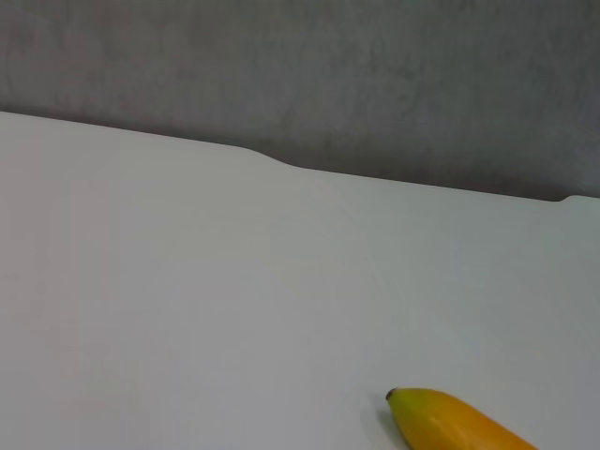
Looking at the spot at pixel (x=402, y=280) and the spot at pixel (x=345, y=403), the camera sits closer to the spot at pixel (x=345, y=403).
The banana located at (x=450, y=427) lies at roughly 27.7 centimetres from the camera.
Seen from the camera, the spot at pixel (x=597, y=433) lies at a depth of 34.9 centimetres.
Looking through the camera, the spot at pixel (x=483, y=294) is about 43.6 centimetres away.
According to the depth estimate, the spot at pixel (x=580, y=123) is 60.0 centimetres from the camera.
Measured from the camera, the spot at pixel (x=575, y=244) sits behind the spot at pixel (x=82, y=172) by 13.1 centimetres.
